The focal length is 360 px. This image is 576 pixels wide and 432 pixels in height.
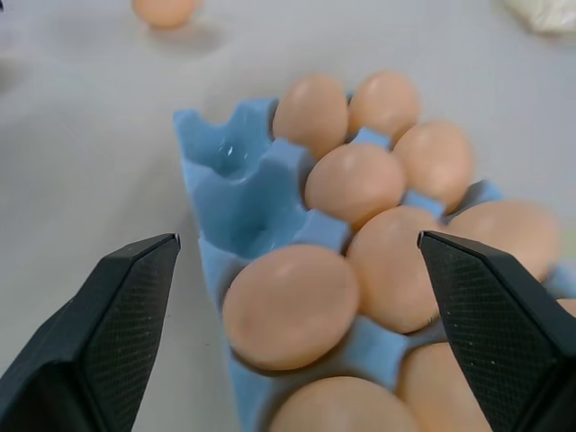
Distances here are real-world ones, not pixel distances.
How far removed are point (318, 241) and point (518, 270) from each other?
0.080m

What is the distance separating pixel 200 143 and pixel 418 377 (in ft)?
0.466

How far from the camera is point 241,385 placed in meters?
0.109

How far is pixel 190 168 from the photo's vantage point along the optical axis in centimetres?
15.8

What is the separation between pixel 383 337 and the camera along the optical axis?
0.118m

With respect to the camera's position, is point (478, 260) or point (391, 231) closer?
point (478, 260)

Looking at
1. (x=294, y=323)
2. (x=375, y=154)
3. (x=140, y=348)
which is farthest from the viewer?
(x=375, y=154)

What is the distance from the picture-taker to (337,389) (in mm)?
101

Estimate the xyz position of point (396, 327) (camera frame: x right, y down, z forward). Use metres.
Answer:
(0.041, 0.041, 0.128)

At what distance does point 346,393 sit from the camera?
3.90 inches

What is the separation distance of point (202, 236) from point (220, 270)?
0.019 m

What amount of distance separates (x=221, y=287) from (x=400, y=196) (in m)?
0.084

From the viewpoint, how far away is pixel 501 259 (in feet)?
0.243

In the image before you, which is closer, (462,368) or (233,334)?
(462,368)

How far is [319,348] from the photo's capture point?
0.116 m

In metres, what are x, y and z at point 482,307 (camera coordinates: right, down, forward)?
(0.041, 0.019, 0.073)

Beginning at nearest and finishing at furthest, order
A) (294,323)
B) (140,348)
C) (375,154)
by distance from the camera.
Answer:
(140,348)
(294,323)
(375,154)

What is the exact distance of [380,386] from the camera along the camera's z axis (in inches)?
4.04

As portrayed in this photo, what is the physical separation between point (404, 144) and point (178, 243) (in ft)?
0.398

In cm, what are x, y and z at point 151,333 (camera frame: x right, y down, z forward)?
(-3.0, 2.7, 8.1)

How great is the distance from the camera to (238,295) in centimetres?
12.0

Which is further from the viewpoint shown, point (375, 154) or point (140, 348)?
point (375, 154)

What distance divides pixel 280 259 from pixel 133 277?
56 millimetres
